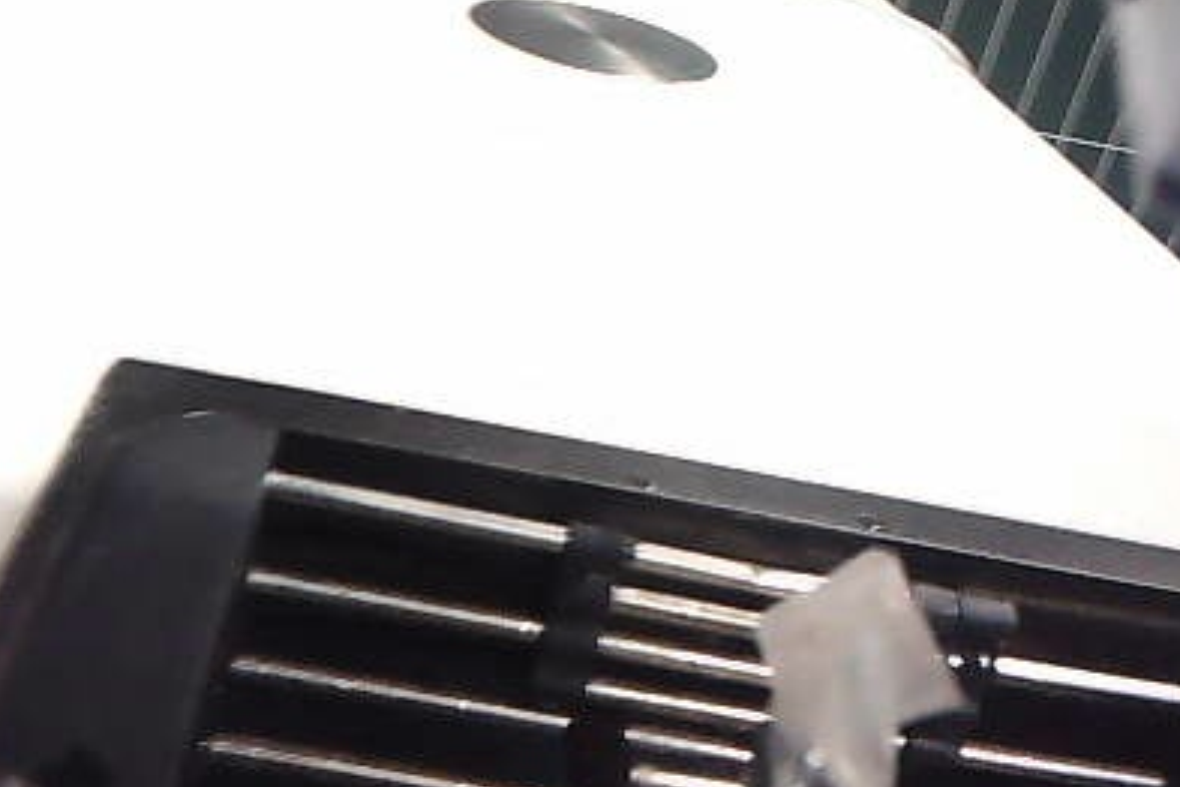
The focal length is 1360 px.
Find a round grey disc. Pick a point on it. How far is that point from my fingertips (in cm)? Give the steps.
Where the fingertips would meet: at (339, 772), depth ≈ 9.5 cm
Round grey disc: at (571, 34), depth ≈ 88.4 cm
Forward = object depth − fingertip depth = 88.4 − 9.5 = 78.9 cm
Right of the fingertips ≈ 7.3 cm
Down from the fingertips ≈ -16.2 cm
Straight-line distance = √(forward² + right² + down²) = √(78.9² + 7.3² + (-16.2)²) = 80.9 cm
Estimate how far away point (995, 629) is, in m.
0.39
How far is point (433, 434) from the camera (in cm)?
40.1
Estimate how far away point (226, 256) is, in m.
0.49
